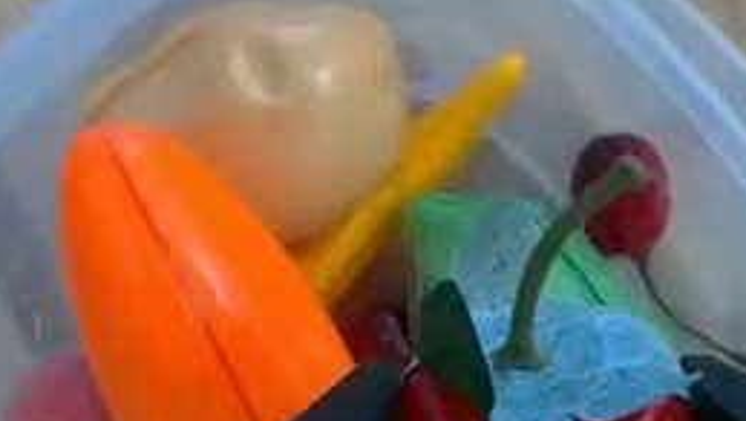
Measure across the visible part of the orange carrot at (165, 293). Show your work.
Physical span ≈ 3.3 cm
Opposite edges: (85, 351), (263, 224)
Apparent span = √((263 - 85)² + (351 - 224)²) = 219 px
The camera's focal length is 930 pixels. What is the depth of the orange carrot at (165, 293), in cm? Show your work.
Depth = focal length × physical span / apparent span = 930 × 3.3 / 219 = 14.0 cm
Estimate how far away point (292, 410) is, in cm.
12.8
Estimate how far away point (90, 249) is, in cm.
13.4
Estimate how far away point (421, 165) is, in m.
0.163
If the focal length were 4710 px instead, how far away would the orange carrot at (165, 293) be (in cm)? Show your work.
Depth = focal length × physical span / apparent span = 4710 × 3.3 / 219 = 71.0 cm
